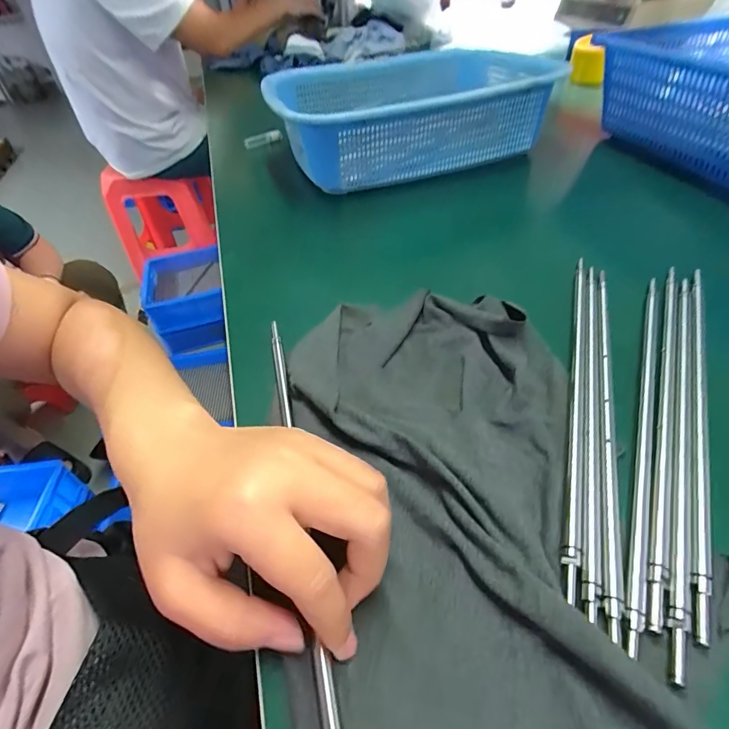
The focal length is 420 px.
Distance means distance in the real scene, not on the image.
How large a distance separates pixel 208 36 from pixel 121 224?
0.627 meters

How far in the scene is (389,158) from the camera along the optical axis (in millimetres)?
441

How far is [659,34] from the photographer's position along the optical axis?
1.406 feet

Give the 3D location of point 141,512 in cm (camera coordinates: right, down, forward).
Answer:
(-9.4, 6.3, 17.5)

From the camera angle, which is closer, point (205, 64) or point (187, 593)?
point (187, 593)

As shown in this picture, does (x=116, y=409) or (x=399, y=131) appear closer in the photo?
(x=116, y=409)

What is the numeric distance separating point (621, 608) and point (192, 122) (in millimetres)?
1270

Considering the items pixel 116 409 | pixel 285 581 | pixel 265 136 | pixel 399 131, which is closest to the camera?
pixel 285 581

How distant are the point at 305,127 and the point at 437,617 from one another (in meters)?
0.429

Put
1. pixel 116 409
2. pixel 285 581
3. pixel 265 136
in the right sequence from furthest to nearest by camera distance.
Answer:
pixel 265 136 → pixel 116 409 → pixel 285 581

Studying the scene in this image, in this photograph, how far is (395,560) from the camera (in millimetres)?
193

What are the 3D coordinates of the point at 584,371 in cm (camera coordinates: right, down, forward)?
(14.2, 0.4, 26.9)

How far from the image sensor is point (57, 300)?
276 mm

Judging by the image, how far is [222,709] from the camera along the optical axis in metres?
0.333

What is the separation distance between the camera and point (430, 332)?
0.303 metres

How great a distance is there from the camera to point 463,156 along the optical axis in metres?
0.489

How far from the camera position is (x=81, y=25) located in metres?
0.832

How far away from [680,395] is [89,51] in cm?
119.8

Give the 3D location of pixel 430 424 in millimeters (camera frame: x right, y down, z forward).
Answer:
(39, 36, 246)

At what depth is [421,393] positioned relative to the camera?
0.262 metres

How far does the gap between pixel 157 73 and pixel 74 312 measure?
0.957 metres

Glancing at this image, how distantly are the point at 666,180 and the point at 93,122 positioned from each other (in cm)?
121.1

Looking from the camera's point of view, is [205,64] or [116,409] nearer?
[116,409]
